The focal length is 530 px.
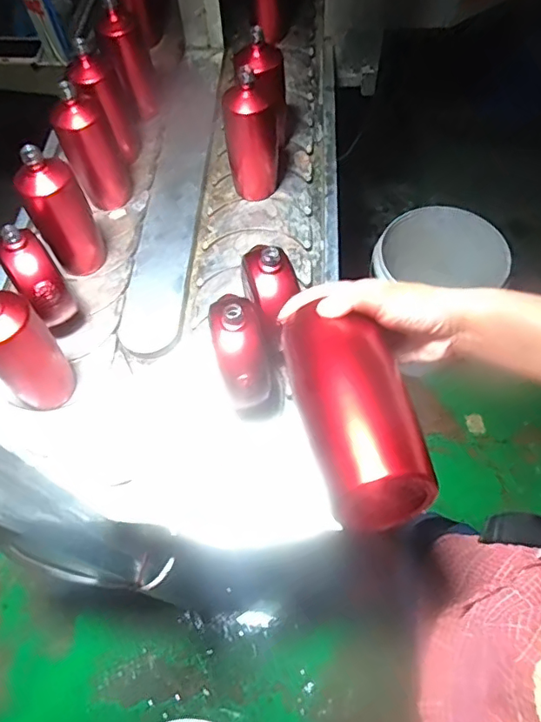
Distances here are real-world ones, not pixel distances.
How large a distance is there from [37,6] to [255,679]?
1459mm

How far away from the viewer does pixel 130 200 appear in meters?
0.925

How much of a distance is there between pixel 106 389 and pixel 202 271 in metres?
0.232

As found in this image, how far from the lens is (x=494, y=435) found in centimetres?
139.2

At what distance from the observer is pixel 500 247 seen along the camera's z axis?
1225 mm

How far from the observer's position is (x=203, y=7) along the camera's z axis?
1.051m

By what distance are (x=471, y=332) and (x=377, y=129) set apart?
162.3 centimetres

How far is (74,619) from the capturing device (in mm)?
1199

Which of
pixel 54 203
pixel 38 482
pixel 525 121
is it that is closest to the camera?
pixel 38 482

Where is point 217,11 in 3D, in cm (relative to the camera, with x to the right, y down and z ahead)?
(-10.7, -69.8, 105.9)

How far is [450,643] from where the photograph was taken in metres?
0.458

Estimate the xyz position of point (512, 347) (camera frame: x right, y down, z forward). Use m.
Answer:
(0.181, -0.010, 0.395)

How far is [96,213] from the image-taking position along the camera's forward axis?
2.969 feet

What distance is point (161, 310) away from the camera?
79.1cm

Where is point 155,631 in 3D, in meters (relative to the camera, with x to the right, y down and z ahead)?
(-0.260, 0.610, 1.196)

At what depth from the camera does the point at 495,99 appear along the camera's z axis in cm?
161.6

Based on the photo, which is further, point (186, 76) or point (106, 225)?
point (186, 76)

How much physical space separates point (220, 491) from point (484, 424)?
0.715 m

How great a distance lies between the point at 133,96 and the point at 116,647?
1148 mm

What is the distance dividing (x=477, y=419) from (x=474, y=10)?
40.23 inches

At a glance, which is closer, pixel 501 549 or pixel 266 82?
pixel 501 549

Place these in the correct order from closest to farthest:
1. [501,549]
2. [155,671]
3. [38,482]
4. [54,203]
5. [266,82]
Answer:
[38,482]
[501,549]
[54,203]
[266,82]
[155,671]

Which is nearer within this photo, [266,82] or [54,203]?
[54,203]
